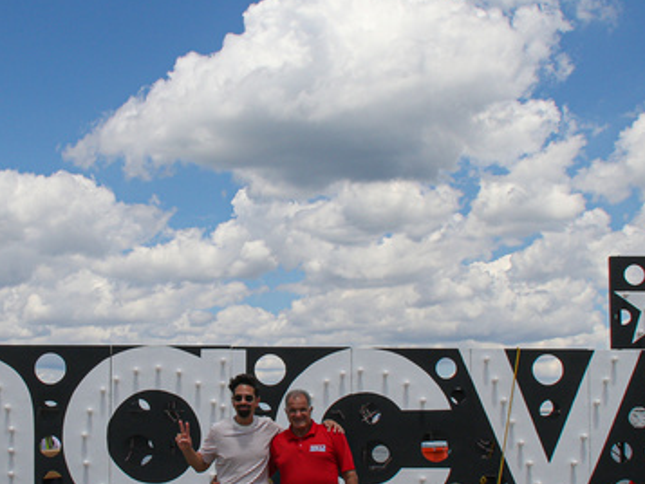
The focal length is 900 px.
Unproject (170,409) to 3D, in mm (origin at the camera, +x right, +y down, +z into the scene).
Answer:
(-1297, 1438, 7552)

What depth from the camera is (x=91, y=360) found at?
743 cm

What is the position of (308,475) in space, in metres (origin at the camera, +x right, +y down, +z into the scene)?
(-0.10, 1.53, 5.82)

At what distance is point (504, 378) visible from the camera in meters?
8.00

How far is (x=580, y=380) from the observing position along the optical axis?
26.6 ft

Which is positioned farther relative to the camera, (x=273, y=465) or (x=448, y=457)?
(x=448, y=457)

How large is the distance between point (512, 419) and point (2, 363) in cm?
440

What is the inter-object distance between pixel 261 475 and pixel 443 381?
251 centimetres

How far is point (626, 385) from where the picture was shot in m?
8.17

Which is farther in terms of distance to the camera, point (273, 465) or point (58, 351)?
point (58, 351)

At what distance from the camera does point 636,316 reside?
8406mm

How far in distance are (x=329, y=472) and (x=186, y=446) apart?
951 millimetres

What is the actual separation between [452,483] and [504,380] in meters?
0.99

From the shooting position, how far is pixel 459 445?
783 centimetres

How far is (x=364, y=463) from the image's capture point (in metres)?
7.60

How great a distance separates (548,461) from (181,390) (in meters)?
3.19

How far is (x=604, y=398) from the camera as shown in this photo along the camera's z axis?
8.12 metres

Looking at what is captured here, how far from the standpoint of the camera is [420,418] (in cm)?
780

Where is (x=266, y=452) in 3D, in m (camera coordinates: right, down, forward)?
(-0.37, 1.41, 5.93)

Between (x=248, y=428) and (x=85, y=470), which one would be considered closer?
(x=248, y=428)

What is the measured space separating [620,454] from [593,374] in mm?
724
